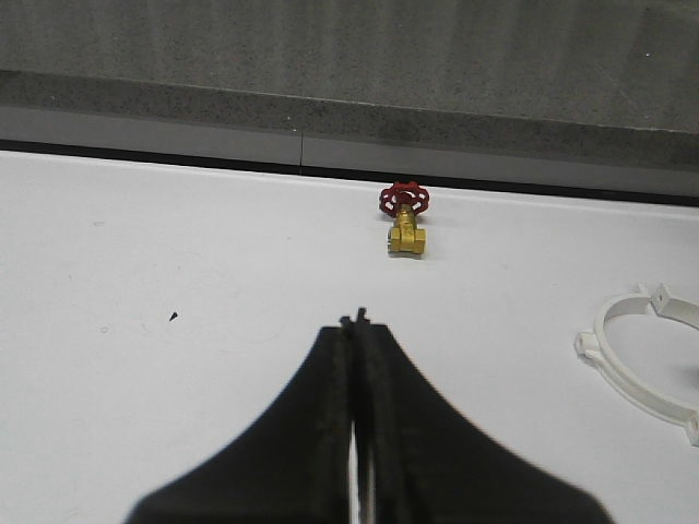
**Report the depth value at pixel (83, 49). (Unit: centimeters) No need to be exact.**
59 centimeters

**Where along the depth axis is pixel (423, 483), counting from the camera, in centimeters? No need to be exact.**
6 centimeters

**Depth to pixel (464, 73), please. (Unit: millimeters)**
641 millimeters

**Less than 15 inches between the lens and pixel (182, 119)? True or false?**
false

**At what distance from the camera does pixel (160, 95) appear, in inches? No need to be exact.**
22 inches

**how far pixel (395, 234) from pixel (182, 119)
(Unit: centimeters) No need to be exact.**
26 centimeters

